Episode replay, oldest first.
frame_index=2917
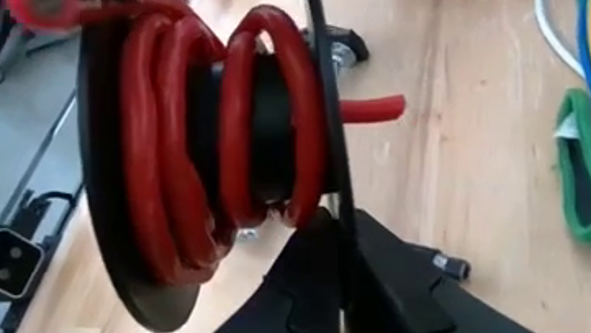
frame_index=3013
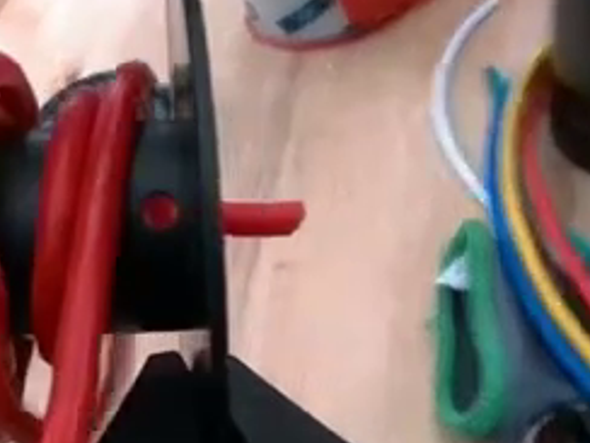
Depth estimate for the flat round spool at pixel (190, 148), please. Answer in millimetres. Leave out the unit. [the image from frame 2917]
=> 101
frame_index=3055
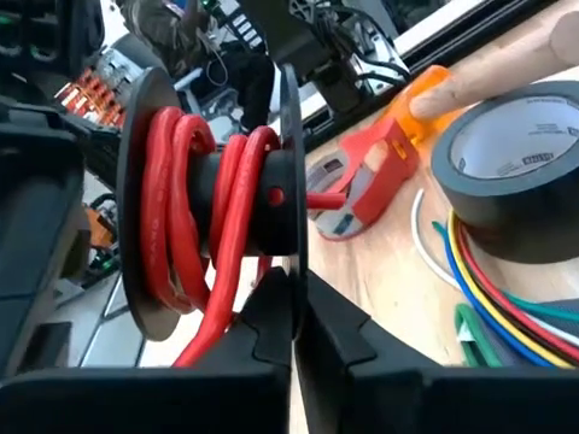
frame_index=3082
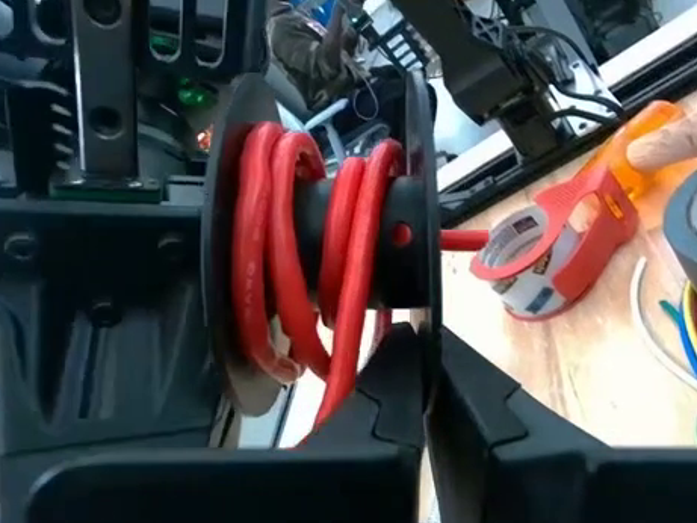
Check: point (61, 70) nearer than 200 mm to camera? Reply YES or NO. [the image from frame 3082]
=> YES
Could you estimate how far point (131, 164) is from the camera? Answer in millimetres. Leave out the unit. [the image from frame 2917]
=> 95
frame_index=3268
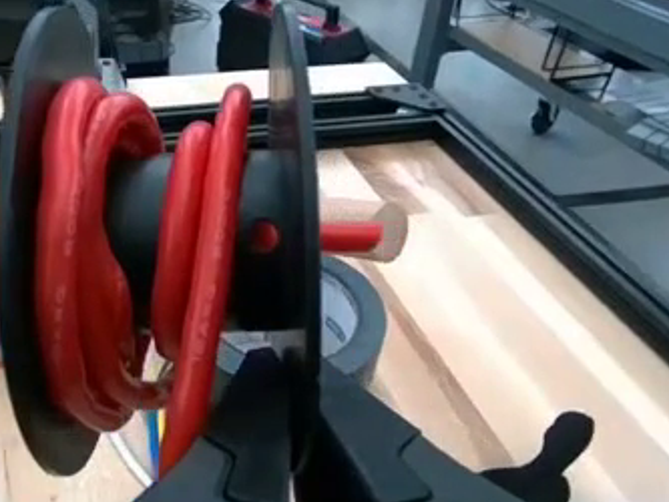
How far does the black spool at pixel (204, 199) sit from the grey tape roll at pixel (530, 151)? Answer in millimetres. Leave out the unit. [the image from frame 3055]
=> 281
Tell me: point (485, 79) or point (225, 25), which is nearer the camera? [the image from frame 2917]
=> point (485, 79)
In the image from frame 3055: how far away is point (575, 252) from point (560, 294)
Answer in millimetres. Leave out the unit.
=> 31
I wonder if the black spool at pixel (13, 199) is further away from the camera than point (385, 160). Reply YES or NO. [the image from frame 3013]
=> NO
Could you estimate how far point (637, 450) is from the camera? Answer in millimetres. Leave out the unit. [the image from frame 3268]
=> 391
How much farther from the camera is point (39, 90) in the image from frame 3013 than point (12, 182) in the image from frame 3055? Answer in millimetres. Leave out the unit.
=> 339
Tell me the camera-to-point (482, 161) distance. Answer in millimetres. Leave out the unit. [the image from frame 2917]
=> 275
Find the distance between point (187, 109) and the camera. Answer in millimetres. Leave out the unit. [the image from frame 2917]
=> 100
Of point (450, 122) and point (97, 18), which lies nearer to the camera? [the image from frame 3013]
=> point (450, 122)
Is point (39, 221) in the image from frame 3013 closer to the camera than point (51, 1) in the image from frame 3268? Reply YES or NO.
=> YES
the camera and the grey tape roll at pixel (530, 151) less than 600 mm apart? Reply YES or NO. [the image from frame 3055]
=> YES
